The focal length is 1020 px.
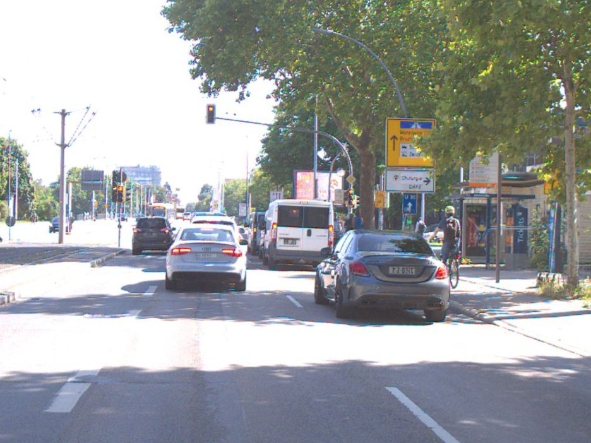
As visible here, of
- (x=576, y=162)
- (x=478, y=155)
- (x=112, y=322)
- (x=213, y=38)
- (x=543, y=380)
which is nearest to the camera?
(x=543, y=380)

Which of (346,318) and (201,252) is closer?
(346,318)

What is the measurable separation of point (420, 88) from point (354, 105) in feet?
9.62

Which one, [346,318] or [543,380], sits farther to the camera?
[346,318]

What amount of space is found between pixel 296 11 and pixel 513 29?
19.4m

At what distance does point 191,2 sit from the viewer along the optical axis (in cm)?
4195

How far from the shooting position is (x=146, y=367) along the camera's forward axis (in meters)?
10.4

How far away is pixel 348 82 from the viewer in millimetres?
38755

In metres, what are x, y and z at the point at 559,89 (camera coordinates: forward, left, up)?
(23.90, -6.07, 2.91)

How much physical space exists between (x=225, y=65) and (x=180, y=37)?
2.46 m

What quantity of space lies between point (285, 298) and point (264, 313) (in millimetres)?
3744

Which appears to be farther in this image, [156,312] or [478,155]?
[478,155]

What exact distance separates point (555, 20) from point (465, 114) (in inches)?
136

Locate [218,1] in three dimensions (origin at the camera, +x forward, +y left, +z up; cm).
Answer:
(3839, 292, 793)

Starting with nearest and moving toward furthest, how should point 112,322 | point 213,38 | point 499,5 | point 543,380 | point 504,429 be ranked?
1. point 504,429
2. point 543,380
3. point 112,322
4. point 499,5
5. point 213,38

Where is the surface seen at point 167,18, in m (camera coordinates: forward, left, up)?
(42.35, 5.37, 8.10)

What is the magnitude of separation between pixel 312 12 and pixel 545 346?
32224 mm

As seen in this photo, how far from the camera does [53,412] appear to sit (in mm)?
8015

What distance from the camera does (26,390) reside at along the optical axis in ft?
29.6

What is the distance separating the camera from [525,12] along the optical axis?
65.1 feet

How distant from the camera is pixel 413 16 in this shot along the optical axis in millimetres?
38999

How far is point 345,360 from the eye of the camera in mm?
11558

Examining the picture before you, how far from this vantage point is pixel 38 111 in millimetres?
57329
